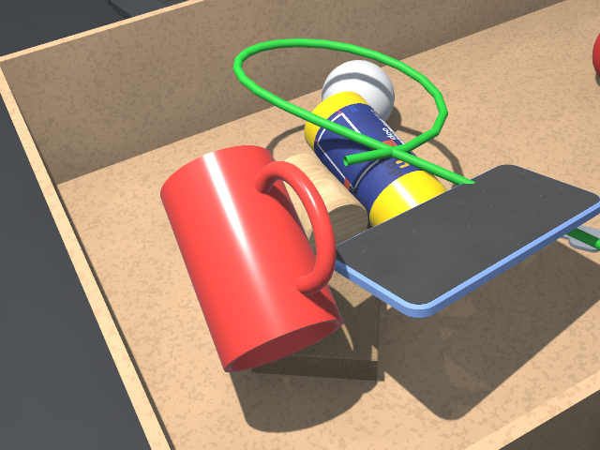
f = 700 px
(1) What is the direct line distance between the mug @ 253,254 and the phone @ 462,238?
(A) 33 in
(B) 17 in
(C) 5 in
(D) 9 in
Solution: (C) 5 in
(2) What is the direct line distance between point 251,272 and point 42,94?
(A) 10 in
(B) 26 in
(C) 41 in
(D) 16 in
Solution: (A) 10 in
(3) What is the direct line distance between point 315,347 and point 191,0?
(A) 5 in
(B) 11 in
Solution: (B) 11 in
